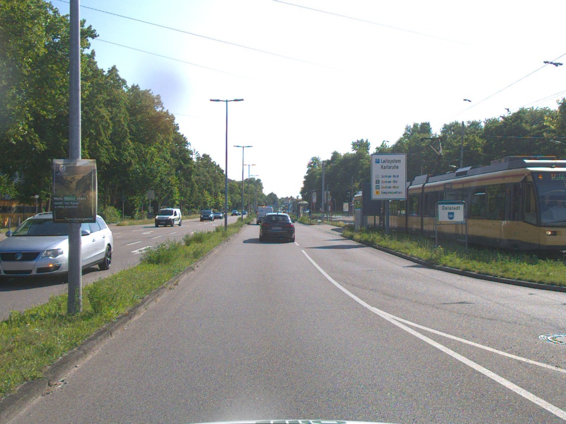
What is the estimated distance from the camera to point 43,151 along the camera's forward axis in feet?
145

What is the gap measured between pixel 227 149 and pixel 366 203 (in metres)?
10.2

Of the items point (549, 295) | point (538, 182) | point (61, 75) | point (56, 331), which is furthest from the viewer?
point (61, 75)

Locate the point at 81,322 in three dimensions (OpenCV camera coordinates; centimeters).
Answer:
(-251, 131, 706)

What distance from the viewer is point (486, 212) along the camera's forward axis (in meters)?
23.5

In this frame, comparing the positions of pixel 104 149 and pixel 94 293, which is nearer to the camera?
pixel 94 293

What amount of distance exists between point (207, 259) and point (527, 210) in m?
11.9

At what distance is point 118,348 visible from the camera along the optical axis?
6236mm

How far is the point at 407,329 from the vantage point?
747 centimetres

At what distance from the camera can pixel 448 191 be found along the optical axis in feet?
102

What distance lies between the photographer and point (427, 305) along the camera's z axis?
9.61 meters

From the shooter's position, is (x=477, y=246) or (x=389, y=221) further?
(x=389, y=221)

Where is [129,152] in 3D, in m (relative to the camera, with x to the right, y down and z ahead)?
(-17.03, -6.33, 63.04)

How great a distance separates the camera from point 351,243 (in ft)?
94.7

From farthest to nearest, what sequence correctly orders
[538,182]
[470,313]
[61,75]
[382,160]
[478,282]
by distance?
1. [61,75]
2. [382,160]
3. [538,182]
4. [478,282]
5. [470,313]

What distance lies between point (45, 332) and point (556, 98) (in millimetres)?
38409

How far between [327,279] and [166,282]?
3914 mm

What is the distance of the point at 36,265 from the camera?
1184cm

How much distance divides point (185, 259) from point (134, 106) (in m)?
57.6

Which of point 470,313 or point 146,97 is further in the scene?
point 146,97

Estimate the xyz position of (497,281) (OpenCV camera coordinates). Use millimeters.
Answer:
(5089, 1563, 13651)

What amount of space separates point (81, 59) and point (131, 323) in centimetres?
353

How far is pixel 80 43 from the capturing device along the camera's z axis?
776 cm
